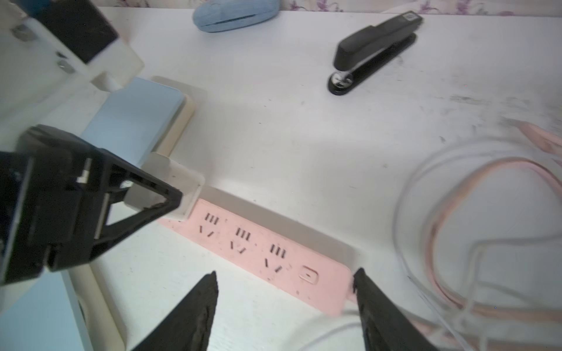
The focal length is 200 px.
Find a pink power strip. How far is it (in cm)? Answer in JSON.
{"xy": [309, 275], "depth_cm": 19.2}
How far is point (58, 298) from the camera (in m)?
0.216
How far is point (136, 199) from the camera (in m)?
0.177
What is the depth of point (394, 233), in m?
0.219
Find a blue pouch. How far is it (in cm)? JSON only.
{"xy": [221, 15], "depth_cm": 34.6}
